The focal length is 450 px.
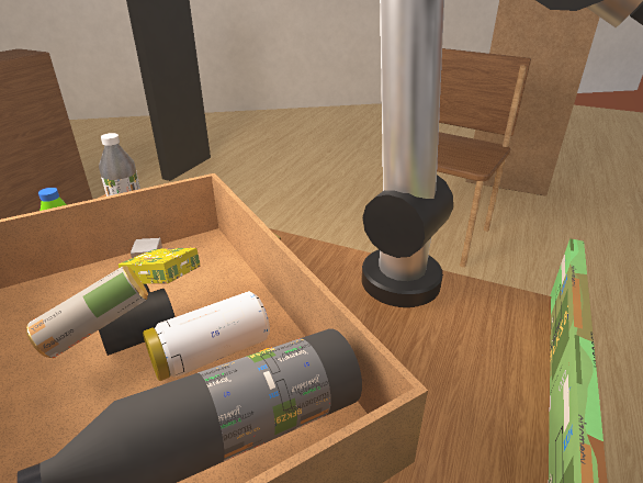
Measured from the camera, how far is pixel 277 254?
2.208ft

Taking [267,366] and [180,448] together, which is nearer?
[180,448]

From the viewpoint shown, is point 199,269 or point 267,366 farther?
point 199,269

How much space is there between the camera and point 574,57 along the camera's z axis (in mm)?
2269

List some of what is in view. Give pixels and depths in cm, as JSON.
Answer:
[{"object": "box", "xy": [164, 265], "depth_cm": 61.5}, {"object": "bottle", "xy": [200, 422], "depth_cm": 40.6}, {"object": "jar", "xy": [206, 335], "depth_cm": 58.2}, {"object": "can", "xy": [86, 312], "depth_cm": 55.6}]

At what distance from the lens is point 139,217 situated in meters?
0.83

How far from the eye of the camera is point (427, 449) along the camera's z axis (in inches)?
20.48

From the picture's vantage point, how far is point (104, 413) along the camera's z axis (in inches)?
15.91

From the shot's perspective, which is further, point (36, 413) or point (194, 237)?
point (194, 237)

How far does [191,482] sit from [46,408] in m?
0.22

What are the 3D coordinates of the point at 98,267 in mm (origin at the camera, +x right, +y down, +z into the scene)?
(-397, 46, 812)

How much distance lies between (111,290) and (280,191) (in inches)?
85.70

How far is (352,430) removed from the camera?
404mm

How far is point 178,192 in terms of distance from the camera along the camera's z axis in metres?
0.84

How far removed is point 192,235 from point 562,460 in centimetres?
71.0

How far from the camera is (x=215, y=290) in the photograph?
2.484 ft

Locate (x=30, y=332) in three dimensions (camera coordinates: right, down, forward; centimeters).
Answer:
(-34.6, 10.7, 54.4)

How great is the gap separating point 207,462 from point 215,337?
7.55 inches
